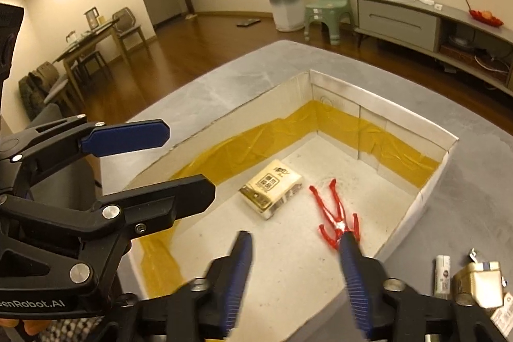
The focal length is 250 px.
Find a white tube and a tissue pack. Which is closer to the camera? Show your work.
White tube: pixel (442, 275), depth ≈ 22.4 cm
Tissue pack: pixel (270, 194), depth ≈ 32.0 cm
Comparison: 22.4 < 32.0
Closer: white tube
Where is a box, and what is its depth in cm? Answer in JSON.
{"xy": [393, 107], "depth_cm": 25.4}
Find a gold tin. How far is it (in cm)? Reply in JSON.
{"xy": [478, 282], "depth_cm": 17.7}
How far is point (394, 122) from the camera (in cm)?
26.3
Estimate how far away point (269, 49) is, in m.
0.735
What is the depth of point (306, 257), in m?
0.279
